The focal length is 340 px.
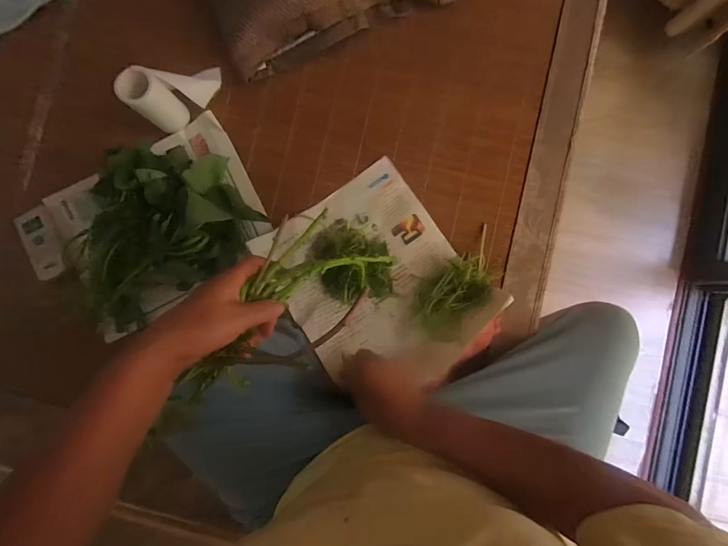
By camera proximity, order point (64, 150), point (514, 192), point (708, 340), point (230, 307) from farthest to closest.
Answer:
1. point (708, 340)
2. point (64, 150)
3. point (514, 192)
4. point (230, 307)

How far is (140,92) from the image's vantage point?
52.0 centimetres

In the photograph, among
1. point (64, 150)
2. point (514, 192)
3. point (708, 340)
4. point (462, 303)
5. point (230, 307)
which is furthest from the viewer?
point (708, 340)

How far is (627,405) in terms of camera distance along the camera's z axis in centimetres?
102.0

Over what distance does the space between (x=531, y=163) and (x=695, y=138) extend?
2.674 feet

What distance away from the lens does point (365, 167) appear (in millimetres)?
580

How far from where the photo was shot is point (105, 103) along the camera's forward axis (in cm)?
69.6

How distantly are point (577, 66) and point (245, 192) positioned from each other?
0.591 m

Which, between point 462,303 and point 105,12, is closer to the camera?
point 462,303

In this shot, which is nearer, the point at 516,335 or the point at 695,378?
the point at 516,335

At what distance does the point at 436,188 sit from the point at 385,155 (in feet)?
0.336

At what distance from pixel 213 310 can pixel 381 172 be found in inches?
14.64

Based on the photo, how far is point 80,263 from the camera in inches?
23.55

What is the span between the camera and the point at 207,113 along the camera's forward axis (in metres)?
0.593

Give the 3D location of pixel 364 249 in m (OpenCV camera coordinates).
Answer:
(0.001, -0.037, 0.533)

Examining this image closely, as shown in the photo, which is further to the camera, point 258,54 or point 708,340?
point 708,340

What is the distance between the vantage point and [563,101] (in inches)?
21.91

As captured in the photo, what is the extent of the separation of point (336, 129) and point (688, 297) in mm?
1103

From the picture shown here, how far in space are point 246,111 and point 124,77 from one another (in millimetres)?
178

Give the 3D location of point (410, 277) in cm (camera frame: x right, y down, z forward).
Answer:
(7.3, 0.8, 53.3)

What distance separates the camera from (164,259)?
0.502m

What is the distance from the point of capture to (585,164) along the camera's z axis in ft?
3.396

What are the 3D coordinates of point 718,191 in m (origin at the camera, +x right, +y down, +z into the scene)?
(1.003, -0.232, 0.965)
